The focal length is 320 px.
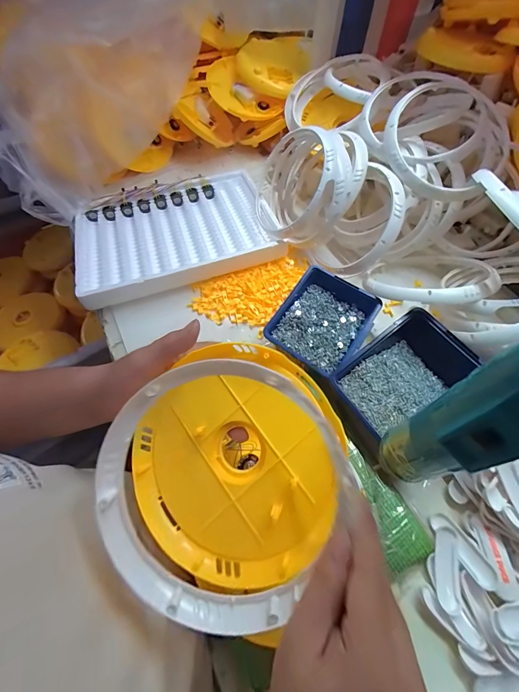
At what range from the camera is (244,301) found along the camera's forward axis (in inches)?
20.05

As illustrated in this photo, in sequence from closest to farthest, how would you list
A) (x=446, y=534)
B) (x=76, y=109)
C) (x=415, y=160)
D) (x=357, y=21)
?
1. (x=446, y=534)
2. (x=415, y=160)
3. (x=357, y=21)
4. (x=76, y=109)

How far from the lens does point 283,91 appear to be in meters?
0.602

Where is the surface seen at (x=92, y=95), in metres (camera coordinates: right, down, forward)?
(-0.326, -0.495, 0.547)

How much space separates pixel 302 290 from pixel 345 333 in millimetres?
92

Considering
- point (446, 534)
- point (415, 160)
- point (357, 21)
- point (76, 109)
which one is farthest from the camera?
point (76, 109)

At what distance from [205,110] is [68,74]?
0.263 m

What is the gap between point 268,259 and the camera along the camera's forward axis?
52.1cm

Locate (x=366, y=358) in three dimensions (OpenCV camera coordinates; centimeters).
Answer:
(14.4, 1.0, 42.3)

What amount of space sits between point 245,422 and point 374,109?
54.0cm

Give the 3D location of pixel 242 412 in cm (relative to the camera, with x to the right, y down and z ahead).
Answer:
(-1.4, 5.4, 29.6)

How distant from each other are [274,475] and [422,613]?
0.762 feet

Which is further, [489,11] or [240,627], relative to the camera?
[489,11]

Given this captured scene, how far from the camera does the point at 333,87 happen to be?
0.495m

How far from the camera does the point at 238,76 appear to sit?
1.982ft

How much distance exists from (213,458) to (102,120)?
2.390 ft

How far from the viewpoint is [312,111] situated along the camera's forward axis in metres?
0.604

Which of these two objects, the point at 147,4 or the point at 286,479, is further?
the point at 147,4

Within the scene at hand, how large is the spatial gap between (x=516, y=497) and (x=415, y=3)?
2.880 feet

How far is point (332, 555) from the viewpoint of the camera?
0.753 feet

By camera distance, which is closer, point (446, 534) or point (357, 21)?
point (446, 534)

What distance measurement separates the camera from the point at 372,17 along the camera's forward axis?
51.6cm

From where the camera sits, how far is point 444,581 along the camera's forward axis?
364 mm
